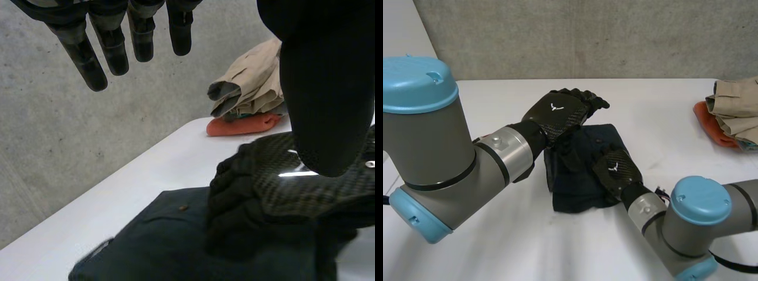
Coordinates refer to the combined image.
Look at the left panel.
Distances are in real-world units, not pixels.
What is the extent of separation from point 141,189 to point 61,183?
25.4 cm

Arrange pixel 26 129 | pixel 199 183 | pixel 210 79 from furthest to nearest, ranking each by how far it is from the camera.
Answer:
pixel 210 79, pixel 26 129, pixel 199 183

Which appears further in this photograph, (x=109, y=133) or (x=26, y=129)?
(x=109, y=133)

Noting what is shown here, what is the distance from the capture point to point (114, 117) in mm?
752

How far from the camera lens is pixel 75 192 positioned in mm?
658

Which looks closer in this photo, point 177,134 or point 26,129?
point 26,129

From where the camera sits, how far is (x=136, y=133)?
0.81 m

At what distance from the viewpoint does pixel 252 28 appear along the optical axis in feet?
4.76

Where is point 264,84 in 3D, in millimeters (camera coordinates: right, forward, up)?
(176, 527, 133)

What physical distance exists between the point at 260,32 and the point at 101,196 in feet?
4.77

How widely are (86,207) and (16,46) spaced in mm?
436

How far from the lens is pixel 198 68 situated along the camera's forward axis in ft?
3.48

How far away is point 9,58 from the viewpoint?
0.56 m

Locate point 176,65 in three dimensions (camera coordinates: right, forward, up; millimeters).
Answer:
(-48, 963, 324)

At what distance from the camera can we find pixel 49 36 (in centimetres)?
61.8

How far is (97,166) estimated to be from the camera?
0.71 m

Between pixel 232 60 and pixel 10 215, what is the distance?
117.8 cm
